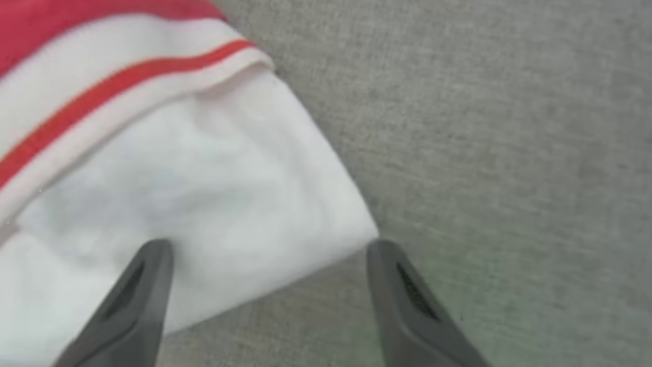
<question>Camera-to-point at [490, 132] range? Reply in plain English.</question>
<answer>From the lens, the point at [490, 132] is about 0.123 m away.</answer>
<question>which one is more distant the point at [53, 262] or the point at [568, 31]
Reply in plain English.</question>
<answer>Of the two, the point at [53, 262] and the point at [568, 31], the farther is the point at [568, 31].</answer>
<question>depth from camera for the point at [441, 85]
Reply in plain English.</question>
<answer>The point at [441, 85] appears at a camera distance of 0.125 m.</answer>
